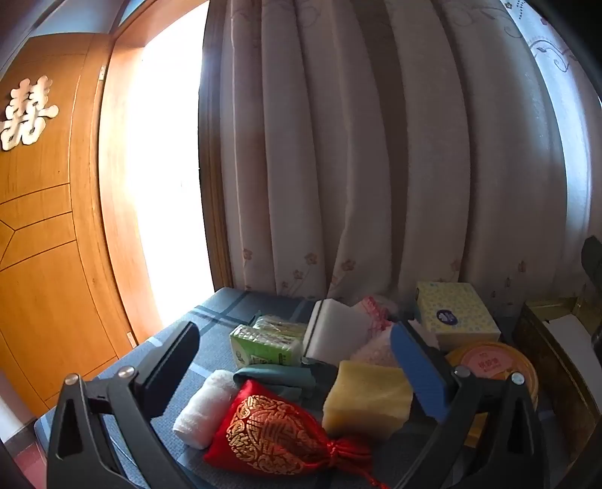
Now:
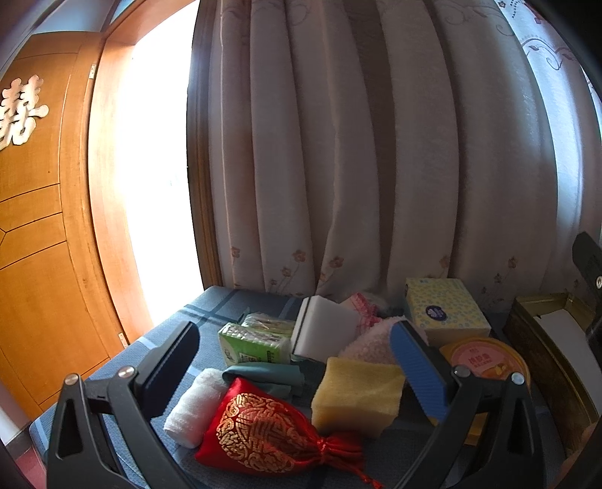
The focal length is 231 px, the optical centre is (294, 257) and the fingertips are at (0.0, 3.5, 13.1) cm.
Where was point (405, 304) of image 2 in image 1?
[416, 308]
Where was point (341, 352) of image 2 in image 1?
[353, 355]
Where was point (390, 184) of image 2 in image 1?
[401, 187]
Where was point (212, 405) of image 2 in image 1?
[222, 407]
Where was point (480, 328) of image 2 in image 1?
[490, 333]
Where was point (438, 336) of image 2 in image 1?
[448, 340]
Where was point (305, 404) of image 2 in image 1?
[315, 406]
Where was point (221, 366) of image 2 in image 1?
[232, 368]
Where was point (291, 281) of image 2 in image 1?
[303, 284]
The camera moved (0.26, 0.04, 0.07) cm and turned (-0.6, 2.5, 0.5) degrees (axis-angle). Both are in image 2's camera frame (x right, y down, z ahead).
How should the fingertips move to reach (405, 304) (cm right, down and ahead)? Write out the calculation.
In image 1: (416, 308)
Lens distortion: too large to triangulate
Estimated depth: about 28.2 cm
Right of the camera: about 14.9 cm
Down from the camera: about 6.4 cm
Offset = (right, down, depth) - fingertips = (14.9, 6.4, 28.2) - (0.0, 3.5, 13.1) = (14.9, 2.9, 15.1) cm
If I closed now, would that point be between the fingertips? no
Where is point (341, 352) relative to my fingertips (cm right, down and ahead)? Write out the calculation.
In image 1: (353, 355)
Lens distortion: small
Corrected for the turn = (353, 355) rotated by (0.6, -2.5, -0.5) degrees = (343, 351)
Disparity in x = 343 - 341 = 2 px, too small to triangulate
Estimated depth: about 18.8 cm
Right of the camera: about 4.1 cm
Down from the camera: about 8.4 cm
Offset = (right, down, depth) - fingertips = (4.1, 8.4, 18.8) - (0.0, 3.5, 13.1) = (4.1, 4.9, 5.7) cm
If I closed now, would that point be between the fingertips? no
